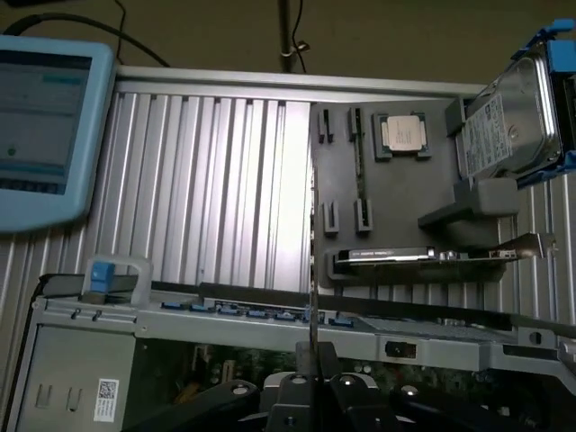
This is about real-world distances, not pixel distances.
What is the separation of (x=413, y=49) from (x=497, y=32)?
1.122 feet

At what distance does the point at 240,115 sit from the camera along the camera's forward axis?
43.1 centimetres

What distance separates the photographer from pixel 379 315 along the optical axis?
0.376 m

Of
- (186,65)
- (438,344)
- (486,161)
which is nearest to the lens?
(438,344)

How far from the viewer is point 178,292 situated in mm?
390

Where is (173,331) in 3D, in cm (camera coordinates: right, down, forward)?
(-7.4, 7.2, 22.9)

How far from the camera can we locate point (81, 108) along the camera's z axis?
0.397m

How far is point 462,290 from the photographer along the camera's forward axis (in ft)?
1.292

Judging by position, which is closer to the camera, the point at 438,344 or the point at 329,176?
the point at 438,344

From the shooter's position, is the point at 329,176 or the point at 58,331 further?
the point at 329,176

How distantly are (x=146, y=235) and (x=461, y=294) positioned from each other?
1.191 feet

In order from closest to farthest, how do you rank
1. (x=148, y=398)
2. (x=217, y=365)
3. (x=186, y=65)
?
(x=148, y=398)
(x=217, y=365)
(x=186, y=65)

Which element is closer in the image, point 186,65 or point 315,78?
point 315,78

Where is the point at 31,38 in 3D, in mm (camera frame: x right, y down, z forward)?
(-299, -212, 409)

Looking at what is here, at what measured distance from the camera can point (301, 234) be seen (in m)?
0.406

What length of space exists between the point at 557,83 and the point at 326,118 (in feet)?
0.711

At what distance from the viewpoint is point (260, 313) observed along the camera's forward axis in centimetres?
25.9

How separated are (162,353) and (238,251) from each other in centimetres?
14.6

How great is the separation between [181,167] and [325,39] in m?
1.178

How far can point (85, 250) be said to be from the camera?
40.3 cm

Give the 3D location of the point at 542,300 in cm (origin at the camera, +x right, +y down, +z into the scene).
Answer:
(28.5, 8.9, 39.1)

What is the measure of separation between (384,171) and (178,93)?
26.8 centimetres

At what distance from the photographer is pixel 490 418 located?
87 millimetres
